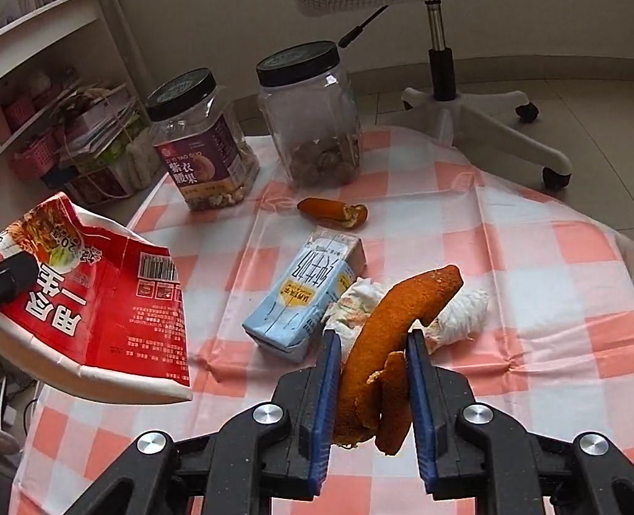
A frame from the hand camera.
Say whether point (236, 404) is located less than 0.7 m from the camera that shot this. Yes.
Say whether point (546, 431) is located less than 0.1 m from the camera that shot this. No.
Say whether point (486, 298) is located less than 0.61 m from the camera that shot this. Yes.
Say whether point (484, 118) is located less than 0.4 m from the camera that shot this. No.
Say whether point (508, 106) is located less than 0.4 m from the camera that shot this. No.
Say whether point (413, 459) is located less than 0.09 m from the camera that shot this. No.
